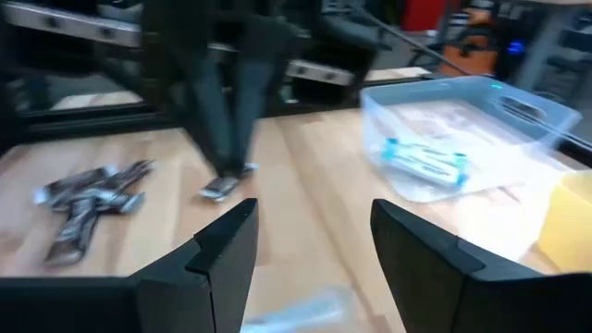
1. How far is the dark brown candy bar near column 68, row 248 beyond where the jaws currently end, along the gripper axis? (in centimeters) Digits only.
11.6
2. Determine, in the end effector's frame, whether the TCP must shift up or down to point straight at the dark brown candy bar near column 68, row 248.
down
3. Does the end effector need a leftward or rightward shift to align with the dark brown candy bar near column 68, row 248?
left
